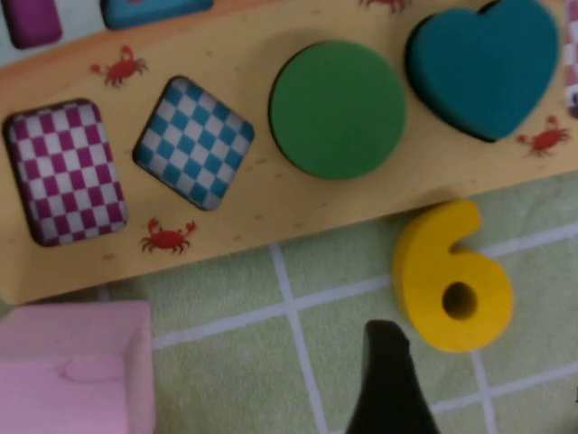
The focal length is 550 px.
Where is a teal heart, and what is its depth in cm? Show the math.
Position in the image: (483, 63)
Endpoints: (412, 86), (557, 59)
Span in pixels = √((557 − 412)² + (86 − 59)²) = 147 px
Real span ≈ 3.8 cm
Distance = focal length × real span ÷ span in pixels = 550 × 3.8 ÷ 147 = 14.2 cm
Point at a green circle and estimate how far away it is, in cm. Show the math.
Position in the image: (336, 108)
Endpoints: (337, 41), (337, 179)
Span in pixels = 179 − 41 = 138 px
Real span ≈ 3.4 cm
Distance = focal length × real span ÷ span in pixels = 550 × 3.4 ÷ 138 = 13.6 cm
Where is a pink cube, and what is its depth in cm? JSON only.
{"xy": [73, 366], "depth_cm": 12.5}
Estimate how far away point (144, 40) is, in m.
0.142
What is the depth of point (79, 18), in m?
0.142
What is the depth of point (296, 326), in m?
0.169
